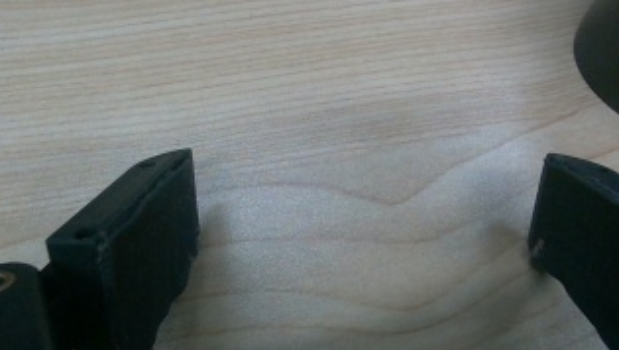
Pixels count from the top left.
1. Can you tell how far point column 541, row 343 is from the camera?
98 mm
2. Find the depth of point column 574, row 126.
121 mm
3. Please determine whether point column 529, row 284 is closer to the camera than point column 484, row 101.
Yes
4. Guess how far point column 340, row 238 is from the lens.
108 mm
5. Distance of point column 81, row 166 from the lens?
118 mm
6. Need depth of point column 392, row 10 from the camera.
140 mm
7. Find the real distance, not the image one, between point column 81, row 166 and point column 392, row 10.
106 mm
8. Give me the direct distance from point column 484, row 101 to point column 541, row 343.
67 mm
